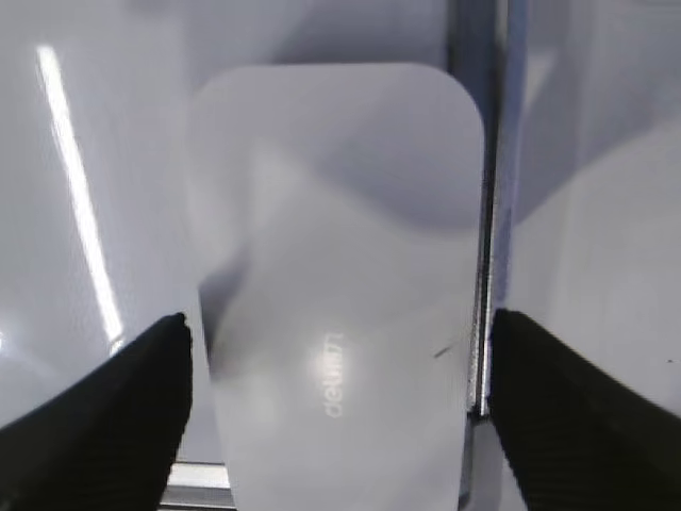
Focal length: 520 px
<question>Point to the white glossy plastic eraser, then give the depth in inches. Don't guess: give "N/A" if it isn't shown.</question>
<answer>(335,287), 4.4 inches</answer>
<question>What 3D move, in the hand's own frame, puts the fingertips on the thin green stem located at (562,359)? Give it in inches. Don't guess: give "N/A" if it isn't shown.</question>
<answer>N/A</answer>
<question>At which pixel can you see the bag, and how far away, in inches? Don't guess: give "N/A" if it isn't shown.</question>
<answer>N/A</answer>
